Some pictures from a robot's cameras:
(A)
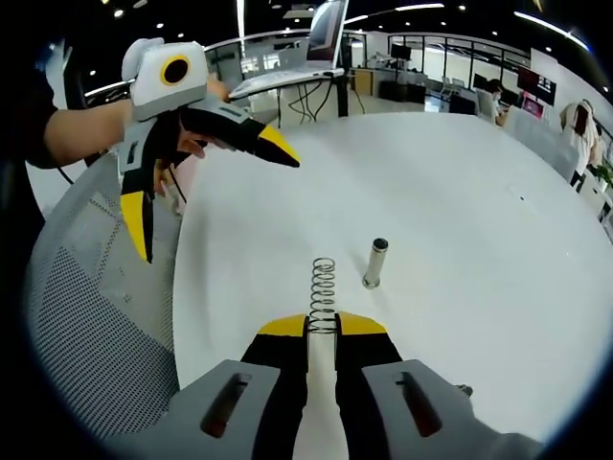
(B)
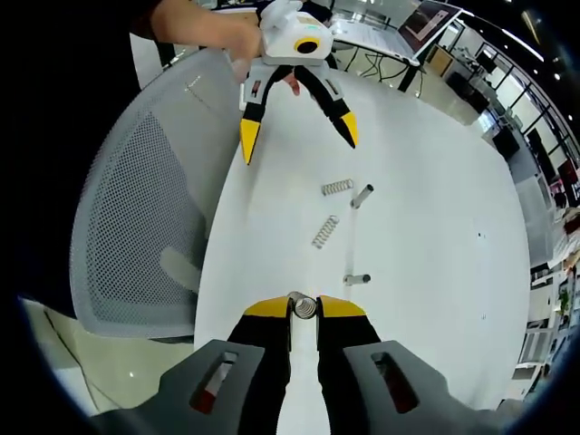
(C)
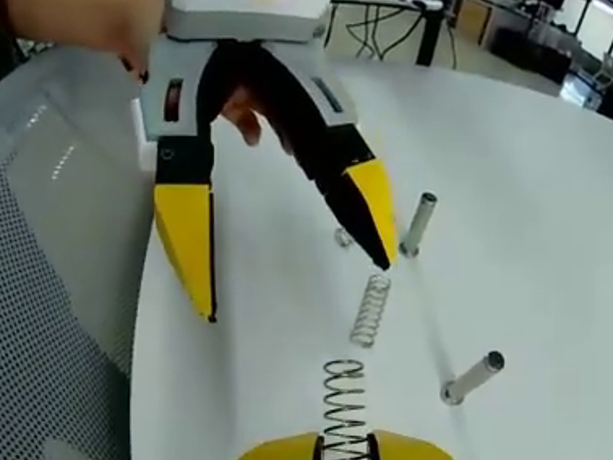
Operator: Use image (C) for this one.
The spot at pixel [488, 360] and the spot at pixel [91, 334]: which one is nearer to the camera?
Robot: The spot at pixel [488, 360].
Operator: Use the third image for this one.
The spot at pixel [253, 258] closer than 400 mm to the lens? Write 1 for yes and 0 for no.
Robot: 1
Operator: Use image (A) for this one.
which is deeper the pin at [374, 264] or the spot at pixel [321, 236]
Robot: The spot at pixel [321, 236].
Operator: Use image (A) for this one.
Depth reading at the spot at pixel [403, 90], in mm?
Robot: ~3623 mm.
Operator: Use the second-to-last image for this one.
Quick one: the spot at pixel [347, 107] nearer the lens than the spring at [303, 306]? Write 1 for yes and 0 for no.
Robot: 0
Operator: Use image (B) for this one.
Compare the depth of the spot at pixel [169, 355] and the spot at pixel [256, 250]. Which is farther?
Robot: The spot at pixel [169, 355].
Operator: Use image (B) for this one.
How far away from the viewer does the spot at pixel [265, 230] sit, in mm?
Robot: ~266 mm.
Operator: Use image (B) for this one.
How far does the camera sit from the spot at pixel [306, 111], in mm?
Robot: ~367 mm.
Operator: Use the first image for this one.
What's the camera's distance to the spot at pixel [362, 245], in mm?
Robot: ~211 mm.
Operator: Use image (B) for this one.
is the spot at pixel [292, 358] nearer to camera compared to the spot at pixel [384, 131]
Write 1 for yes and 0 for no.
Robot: 1
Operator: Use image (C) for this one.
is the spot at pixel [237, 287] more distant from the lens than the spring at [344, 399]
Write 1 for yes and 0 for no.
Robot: 1
